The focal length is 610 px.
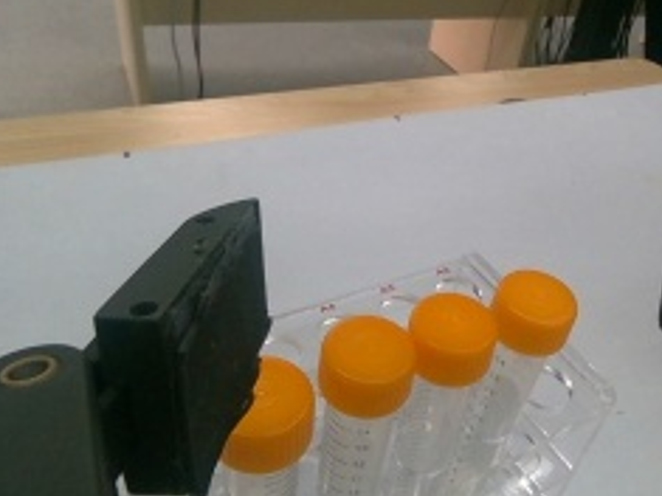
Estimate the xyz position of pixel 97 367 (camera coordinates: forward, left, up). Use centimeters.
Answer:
(7.1, 2.5, -1.3)

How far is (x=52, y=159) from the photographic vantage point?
0.433m

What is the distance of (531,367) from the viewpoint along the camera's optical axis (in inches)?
6.01

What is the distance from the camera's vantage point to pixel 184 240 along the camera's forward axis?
0.282 feet

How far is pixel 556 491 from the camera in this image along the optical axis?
22.5 cm

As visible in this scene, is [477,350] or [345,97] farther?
[345,97]

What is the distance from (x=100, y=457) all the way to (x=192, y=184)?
0.343 meters

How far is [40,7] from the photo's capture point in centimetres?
250.6

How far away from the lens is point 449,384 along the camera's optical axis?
0.138 meters

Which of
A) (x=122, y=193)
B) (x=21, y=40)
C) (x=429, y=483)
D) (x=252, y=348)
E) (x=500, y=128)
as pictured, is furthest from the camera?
(x=21, y=40)

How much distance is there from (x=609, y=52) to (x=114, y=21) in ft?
6.074

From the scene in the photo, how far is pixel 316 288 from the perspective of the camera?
1.060 ft

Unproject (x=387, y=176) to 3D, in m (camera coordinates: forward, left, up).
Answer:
(0.410, -0.039, 0.048)

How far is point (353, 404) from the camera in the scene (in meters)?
0.129

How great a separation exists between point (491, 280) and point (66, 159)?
0.947 feet

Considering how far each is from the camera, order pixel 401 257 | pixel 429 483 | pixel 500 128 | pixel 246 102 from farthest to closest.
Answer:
pixel 246 102 → pixel 500 128 → pixel 401 257 → pixel 429 483

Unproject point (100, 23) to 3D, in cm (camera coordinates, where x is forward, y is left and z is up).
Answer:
(241.9, 87.1, 85.6)

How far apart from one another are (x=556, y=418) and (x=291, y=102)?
39.9 centimetres

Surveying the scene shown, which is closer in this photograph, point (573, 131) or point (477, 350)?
point (477, 350)

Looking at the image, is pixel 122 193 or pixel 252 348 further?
pixel 122 193

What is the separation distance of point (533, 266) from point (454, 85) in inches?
11.44

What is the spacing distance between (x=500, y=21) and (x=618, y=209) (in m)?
1.557

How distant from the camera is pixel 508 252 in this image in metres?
0.357
